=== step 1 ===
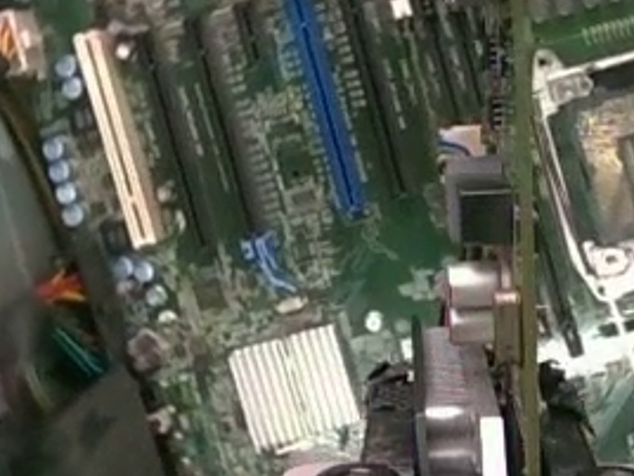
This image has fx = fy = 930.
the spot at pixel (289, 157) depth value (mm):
375
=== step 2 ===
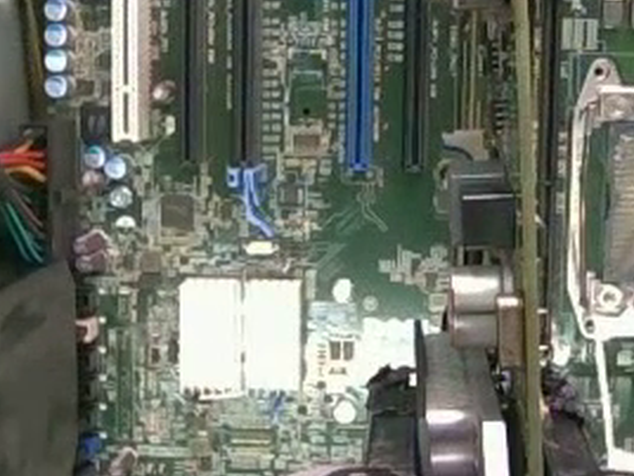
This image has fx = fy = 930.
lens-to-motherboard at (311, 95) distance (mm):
338
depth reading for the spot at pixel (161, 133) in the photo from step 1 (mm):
378
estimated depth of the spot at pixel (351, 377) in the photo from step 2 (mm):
358
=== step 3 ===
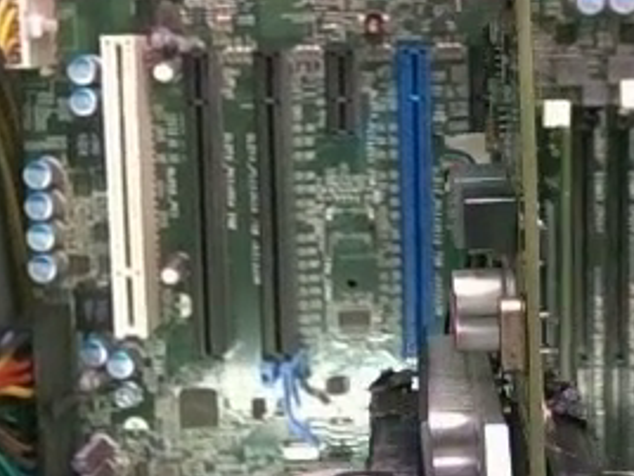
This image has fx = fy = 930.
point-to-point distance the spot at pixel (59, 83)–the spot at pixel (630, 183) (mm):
169
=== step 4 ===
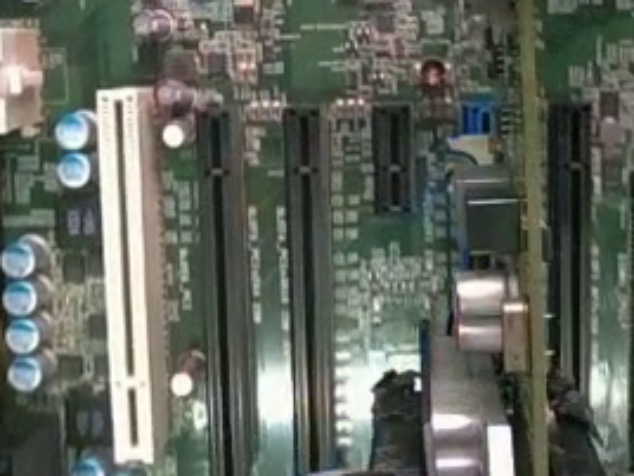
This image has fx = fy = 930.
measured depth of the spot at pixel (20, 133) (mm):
226
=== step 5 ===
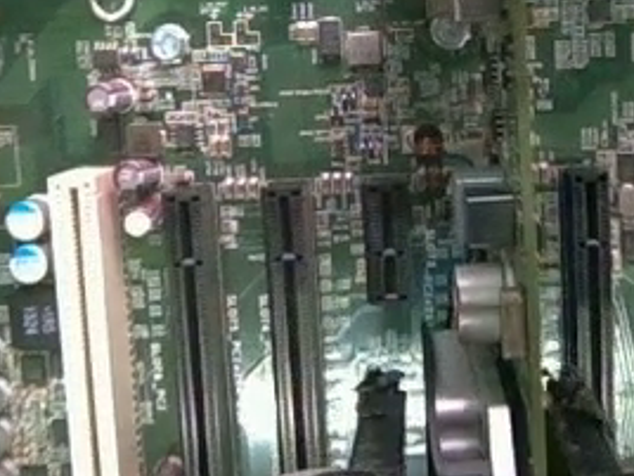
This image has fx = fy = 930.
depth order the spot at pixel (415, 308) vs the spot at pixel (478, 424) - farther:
spot at pixel (415, 308)
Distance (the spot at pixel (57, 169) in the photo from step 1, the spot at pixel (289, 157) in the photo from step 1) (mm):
91
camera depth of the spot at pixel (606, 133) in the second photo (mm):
328
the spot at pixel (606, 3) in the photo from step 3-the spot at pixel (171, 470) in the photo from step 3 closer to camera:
spot at pixel (606, 3) in the photo from step 3
